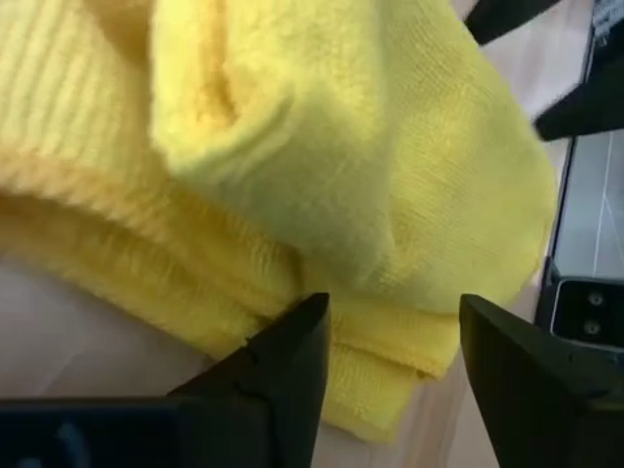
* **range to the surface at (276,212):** 79mm
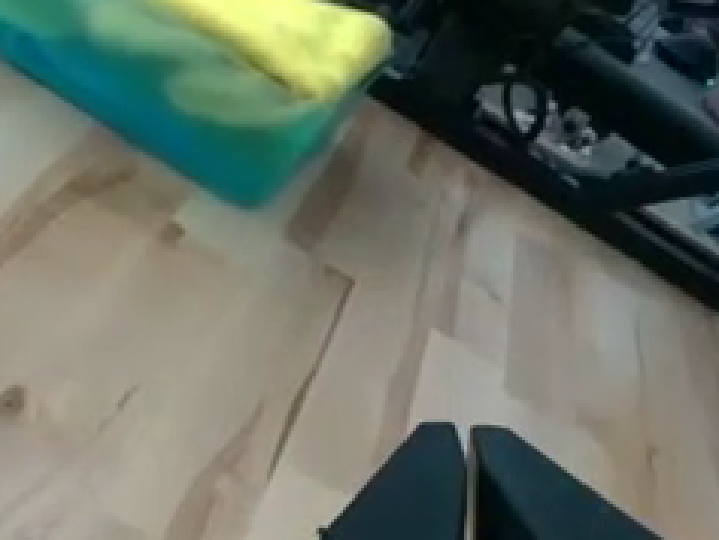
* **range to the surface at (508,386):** 373mm
